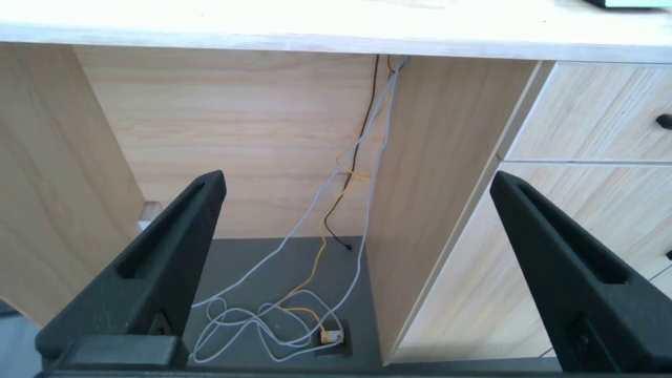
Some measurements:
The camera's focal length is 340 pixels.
> Does point (596, 196) sit beyond the 900 mm mark from the camera? Answer yes or no.
no
> How far into the scene is point (385, 128), counting from the camera?
974 mm
> please estimate depth for point (352, 275)
1250 mm
> What is the depth value of point (399, 195)?
867 mm
> Let me know the depth of point (159, 188).
1130 mm
